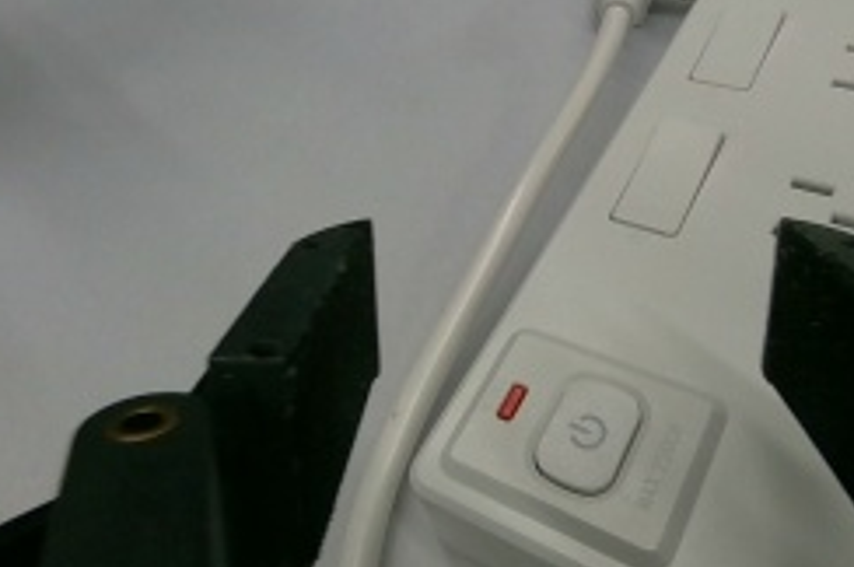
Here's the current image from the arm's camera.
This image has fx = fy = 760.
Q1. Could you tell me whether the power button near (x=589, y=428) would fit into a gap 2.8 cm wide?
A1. Yes.

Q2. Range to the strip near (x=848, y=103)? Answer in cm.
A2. 15.8 cm.

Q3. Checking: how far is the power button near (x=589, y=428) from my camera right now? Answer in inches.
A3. 4.7 in.

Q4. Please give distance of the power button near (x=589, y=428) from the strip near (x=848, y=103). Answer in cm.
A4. 9.1 cm.

